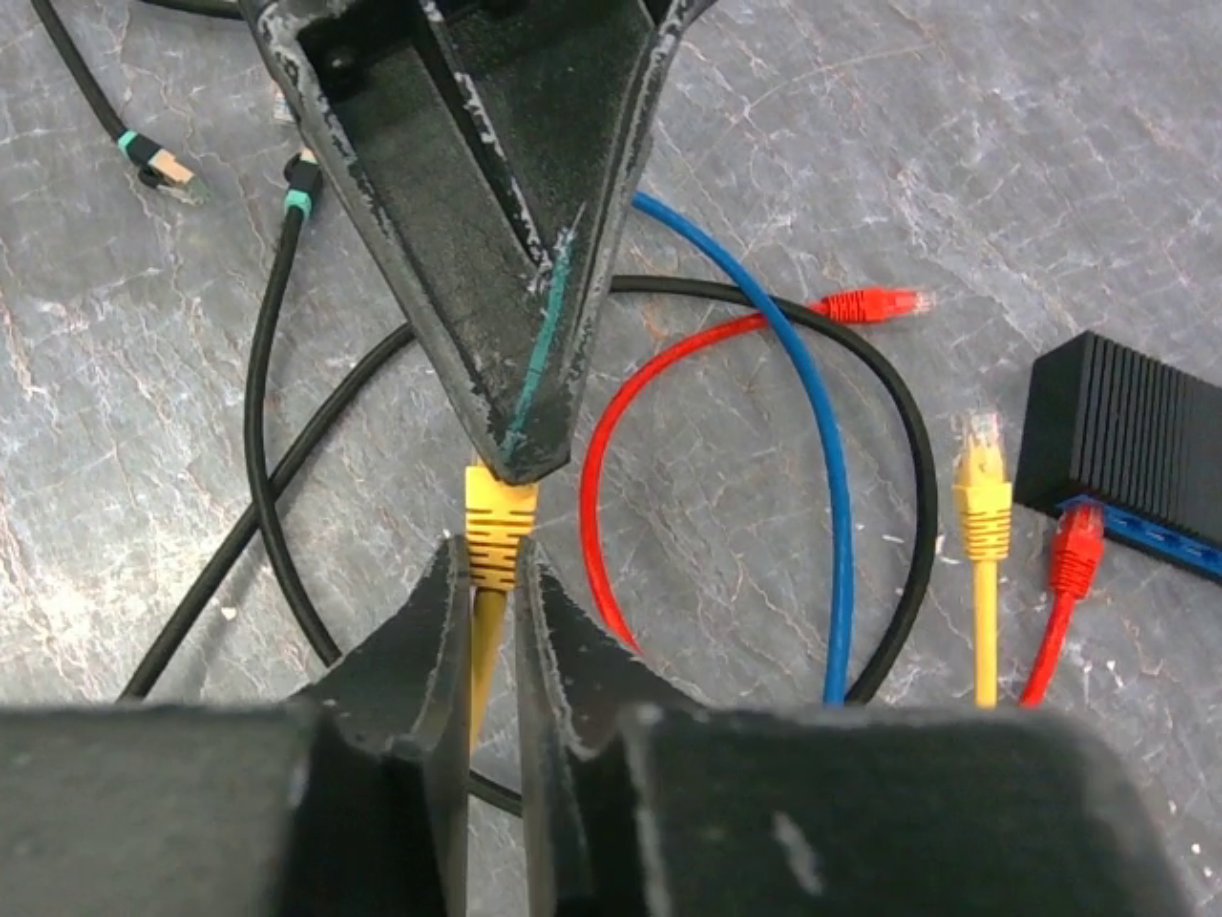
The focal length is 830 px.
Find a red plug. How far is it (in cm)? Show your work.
Location: (860, 306)
Edge pixels: (816, 311), (922, 299)
Apparent size = √((922 − 816)² + (311 − 299)²) = 107 px
Real size ≈ 4.2 cm
Depth = focal length × real size / apparent size = 830 × 4.2 / 107 = 32.6 cm
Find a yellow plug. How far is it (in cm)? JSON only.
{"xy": [499, 505], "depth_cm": 14.6}
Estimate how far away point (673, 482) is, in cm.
29.5
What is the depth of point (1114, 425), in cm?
29.7
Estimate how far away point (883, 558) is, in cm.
29.5
